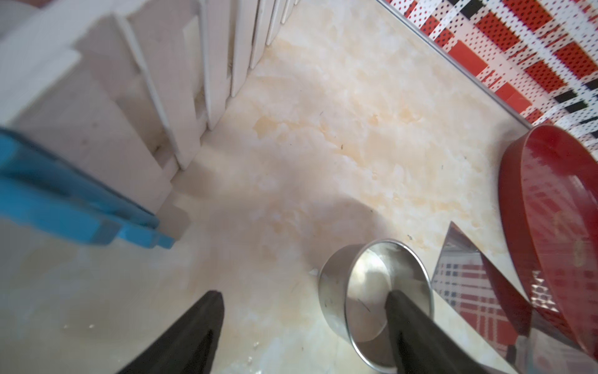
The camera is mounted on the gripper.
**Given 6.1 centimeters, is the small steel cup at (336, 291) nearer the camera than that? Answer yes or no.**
no

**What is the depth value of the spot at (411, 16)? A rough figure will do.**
33 centimeters

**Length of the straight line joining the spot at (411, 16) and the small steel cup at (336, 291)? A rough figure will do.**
40 centimeters

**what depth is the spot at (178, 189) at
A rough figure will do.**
14 centimeters

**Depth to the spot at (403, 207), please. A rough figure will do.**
20 centimeters

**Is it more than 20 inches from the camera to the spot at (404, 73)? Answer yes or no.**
no

